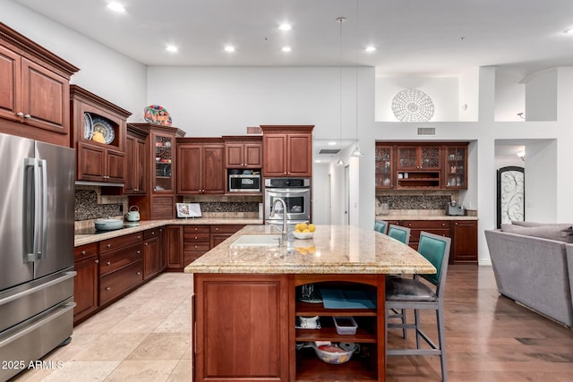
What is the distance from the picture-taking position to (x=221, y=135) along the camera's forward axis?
5.25 metres

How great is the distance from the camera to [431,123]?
5301mm

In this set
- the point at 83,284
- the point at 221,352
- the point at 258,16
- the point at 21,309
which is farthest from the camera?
the point at 258,16

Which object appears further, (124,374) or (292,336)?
(124,374)

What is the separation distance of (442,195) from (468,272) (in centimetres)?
168

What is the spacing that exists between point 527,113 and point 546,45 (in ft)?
6.29

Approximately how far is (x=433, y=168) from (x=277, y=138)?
125 inches

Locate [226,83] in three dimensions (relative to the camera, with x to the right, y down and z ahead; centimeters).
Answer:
(-108, -196, 526)

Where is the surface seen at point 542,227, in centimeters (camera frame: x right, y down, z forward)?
(263, 38, 298)

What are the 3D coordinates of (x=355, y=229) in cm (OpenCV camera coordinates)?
(76, 42, 319)

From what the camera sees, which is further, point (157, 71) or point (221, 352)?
point (157, 71)

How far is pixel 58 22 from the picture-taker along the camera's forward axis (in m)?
3.64

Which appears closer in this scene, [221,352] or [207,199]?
[221,352]

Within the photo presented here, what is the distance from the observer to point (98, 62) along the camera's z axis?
4.20 m

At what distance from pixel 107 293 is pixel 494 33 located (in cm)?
607

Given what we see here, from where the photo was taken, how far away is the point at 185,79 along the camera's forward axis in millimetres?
5238

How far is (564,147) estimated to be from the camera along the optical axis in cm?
527

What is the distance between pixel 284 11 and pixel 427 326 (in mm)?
3853

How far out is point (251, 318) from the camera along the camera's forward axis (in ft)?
5.57

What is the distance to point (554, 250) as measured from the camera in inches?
106

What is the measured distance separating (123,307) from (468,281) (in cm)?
467

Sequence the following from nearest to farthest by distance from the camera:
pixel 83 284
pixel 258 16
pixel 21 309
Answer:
pixel 21 309, pixel 83 284, pixel 258 16

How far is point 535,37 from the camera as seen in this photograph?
13.8 feet
